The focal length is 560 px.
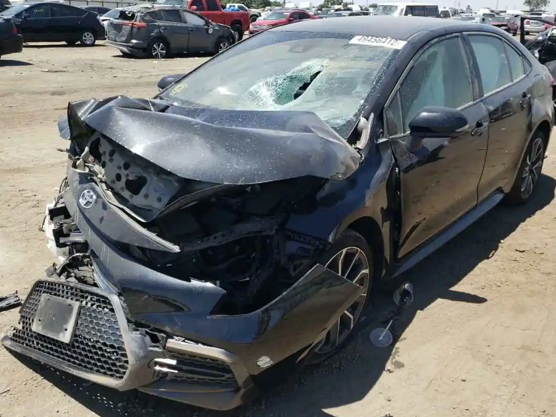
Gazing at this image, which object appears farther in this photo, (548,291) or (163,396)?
(548,291)

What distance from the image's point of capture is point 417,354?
3220 millimetres

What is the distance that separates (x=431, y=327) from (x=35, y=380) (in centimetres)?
229

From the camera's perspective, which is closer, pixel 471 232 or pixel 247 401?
pixel 247 401

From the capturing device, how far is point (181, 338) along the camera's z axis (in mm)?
2419

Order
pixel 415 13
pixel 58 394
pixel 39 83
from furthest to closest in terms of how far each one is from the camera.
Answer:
1. pixel 415 13
2. pixel 39 83
3. pixel 58 394

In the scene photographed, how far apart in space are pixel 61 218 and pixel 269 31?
90.3 inches

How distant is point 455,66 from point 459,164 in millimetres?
743

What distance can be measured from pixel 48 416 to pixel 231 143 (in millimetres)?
1554

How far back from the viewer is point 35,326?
283cm

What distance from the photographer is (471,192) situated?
424 cm

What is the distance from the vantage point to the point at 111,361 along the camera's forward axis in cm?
254

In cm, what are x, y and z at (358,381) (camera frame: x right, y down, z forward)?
(43, 92, 297)

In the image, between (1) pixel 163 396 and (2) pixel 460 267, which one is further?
(2) pixel 460 267

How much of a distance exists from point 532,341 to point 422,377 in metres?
0.85

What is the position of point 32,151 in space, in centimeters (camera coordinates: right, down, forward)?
(-299, -70, 686)

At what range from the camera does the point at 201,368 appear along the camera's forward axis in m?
2.47

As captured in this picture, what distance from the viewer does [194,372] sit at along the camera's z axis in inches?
97.3

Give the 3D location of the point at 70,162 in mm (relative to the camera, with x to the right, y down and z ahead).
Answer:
(-1191, -263, 3226)

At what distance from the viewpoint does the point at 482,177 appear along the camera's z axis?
4.33 metres

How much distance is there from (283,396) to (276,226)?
2.95 feet

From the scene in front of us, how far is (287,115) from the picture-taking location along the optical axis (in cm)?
294

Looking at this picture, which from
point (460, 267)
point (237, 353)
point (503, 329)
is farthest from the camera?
point (460, 267)
